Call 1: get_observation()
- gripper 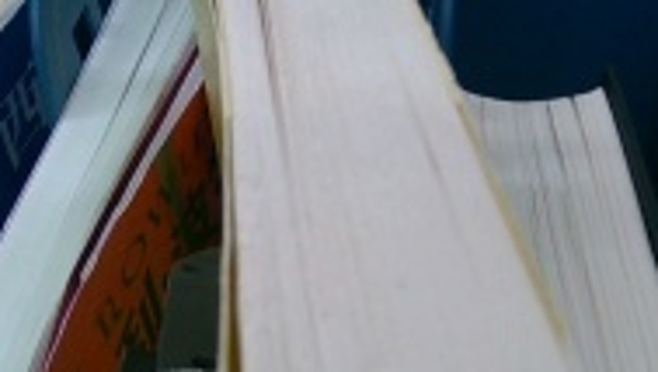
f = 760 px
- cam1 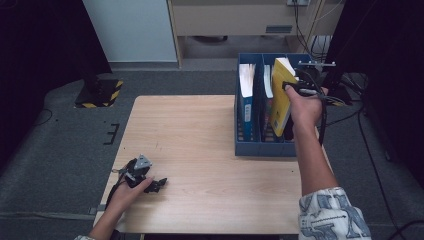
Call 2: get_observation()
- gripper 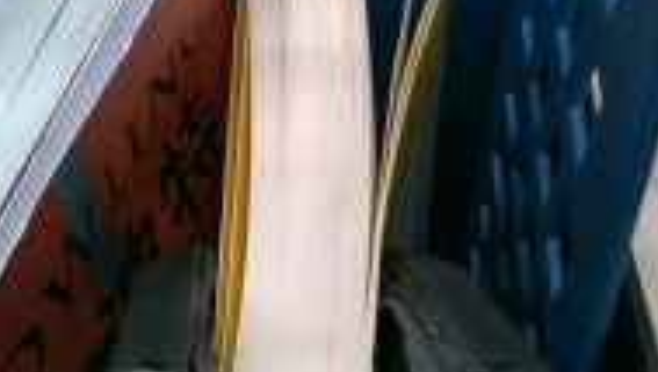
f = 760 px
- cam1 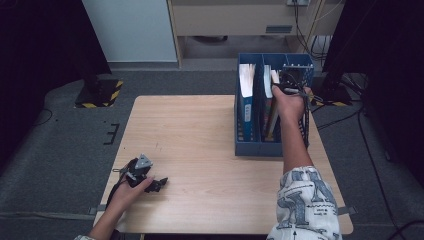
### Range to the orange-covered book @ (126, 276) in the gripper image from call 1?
~5.9 inches.

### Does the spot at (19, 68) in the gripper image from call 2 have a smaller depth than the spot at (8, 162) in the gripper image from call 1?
Yes.

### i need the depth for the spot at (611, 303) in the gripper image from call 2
~3.6 inches.

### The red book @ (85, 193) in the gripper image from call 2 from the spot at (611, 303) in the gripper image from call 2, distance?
~2.4 inches.

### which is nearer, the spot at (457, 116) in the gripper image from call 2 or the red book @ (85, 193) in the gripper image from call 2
The red book @ (85, 193) in the gripper image from call 2.

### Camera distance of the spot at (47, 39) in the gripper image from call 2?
~3.7 inches.

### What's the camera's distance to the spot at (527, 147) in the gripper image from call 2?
~5.6 inches.

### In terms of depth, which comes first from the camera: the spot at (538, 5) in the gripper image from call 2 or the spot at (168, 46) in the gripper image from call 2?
The spot at (168, 46) in the gripper image from call 2.

